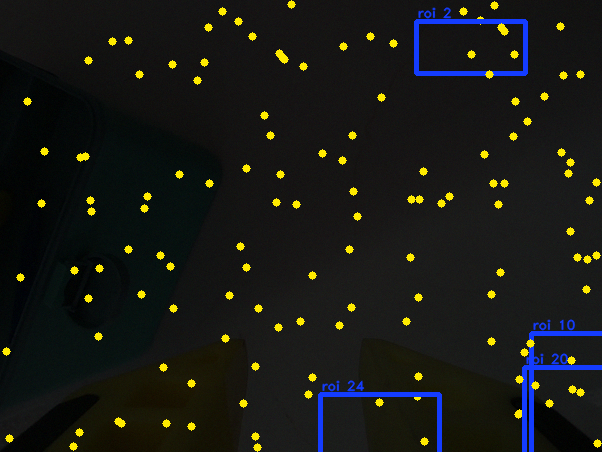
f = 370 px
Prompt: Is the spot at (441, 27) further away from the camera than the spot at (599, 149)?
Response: yes

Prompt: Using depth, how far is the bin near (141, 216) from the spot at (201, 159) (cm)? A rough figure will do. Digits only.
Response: 7

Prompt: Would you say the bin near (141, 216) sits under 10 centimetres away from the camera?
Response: no

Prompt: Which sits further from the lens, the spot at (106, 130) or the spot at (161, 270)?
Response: spot at (161, 270)

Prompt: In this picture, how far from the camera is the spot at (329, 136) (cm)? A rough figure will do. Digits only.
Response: 28

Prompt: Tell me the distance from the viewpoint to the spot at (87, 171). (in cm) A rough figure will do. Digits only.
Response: 21

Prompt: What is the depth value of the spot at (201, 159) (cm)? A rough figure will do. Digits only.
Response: 29

